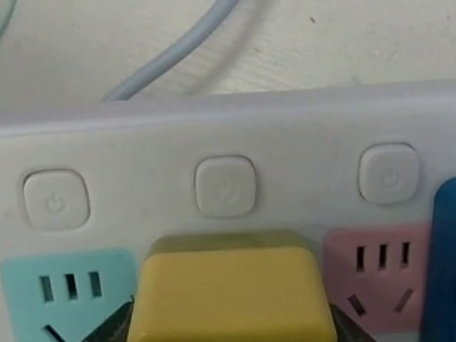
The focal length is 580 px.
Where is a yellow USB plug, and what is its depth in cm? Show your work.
Pixel: (231, 335)
Endpoints: (130, 336), (332, 325)
Size in the image = sqrt((332 - 130)**2 + (336 - 325)**2) = 202 px
Actual size ~ 3.9 cm
Distance from the camera = focal length * actual size / size in the image = 580 * 3.9 / 202 = 11.2 cm
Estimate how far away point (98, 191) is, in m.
0.140
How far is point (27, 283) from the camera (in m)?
0.147
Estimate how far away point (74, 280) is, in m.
0.149
